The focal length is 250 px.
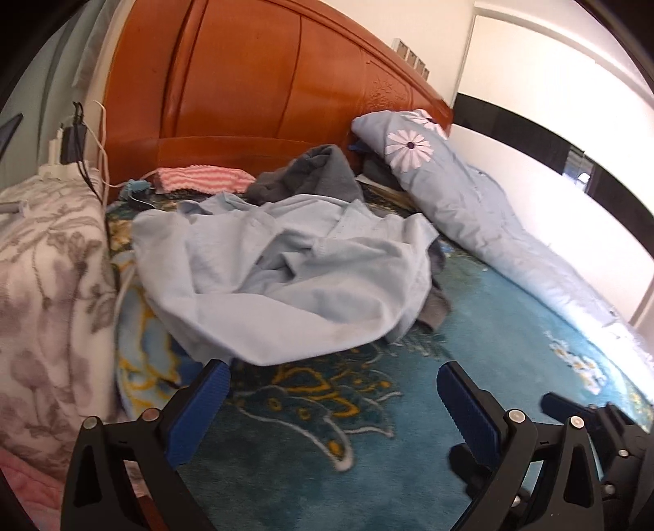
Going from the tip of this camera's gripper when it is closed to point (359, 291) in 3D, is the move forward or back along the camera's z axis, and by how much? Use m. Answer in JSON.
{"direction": "forward", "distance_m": 0.068}

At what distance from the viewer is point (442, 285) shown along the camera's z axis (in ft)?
1.248

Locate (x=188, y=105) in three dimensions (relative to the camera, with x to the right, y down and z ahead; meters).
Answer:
(-0.276, -0.353, 0.331)

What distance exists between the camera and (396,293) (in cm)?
20.2

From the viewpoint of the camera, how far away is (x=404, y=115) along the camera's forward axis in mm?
677

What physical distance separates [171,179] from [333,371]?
40.6cm

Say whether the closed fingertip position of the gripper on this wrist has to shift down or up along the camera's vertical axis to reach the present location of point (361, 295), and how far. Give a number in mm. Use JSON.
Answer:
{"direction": "up", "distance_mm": 29}

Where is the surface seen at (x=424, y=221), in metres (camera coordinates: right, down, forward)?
(0.121, -0.085, 0.300)

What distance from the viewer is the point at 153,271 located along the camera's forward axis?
0.104m

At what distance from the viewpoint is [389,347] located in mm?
228

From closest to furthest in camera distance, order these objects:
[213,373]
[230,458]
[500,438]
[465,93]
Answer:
[500,438]
[213,373]
[230,458]
[465,93]

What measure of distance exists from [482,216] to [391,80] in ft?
2.016

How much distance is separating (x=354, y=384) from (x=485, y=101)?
2094 mm

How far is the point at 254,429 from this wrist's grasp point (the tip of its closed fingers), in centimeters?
7.1

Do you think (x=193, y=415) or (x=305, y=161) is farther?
(x=305, y=161)

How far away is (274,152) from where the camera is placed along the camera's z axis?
1.818ft

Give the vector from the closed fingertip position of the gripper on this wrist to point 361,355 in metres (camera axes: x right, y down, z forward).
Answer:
(0.026, 0.024, 0.082)

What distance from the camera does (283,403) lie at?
0.505 ft

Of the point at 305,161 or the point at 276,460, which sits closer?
the point at 276,460

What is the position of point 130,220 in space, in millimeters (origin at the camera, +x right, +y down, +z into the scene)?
(-292, -98, 268)

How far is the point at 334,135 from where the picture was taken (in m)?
0.652

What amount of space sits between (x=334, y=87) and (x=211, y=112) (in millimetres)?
363

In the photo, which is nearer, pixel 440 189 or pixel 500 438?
pixel 500 438

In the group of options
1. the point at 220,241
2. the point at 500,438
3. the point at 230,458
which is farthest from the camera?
the point at 220,241

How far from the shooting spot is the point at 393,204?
71.5 centimetres

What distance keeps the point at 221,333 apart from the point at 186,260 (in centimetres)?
4.3

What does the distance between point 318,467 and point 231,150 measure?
581 mm
